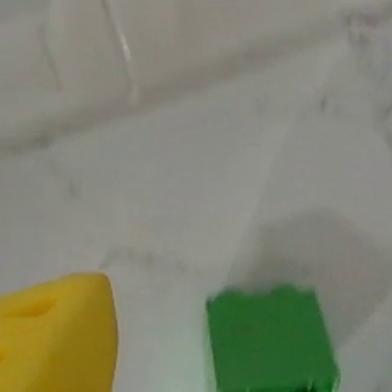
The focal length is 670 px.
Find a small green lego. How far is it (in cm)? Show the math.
Position in the image: (268, 365)
Endpoints: (215, 371), (336, 361)
Apparent size = √((336 − 215)² + (371 − 361)²) = 121 px
Physical size ≈ 3.1 cm
Distance from the camera = focal length × physical size ÷ apparent size = 670 × 3.1 ÷ 121 = 17.2 cm
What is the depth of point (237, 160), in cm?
20.3
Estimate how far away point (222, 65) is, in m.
0.207
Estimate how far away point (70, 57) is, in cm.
15.7
